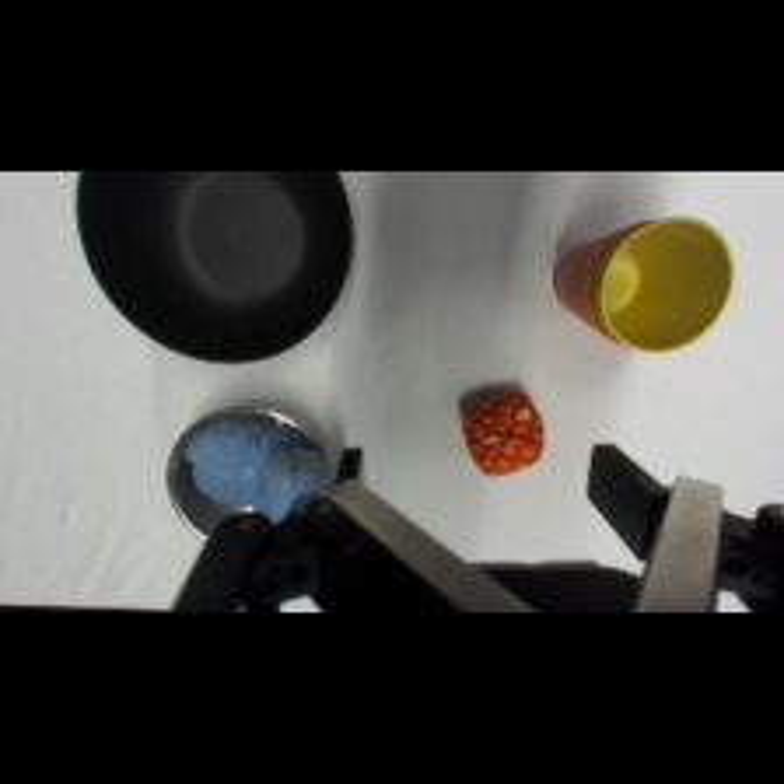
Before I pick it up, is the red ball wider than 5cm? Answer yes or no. Yes.
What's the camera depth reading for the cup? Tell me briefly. The cup sits about 31.4cm away.
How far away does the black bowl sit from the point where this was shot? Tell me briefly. Depth: 33.3cm.
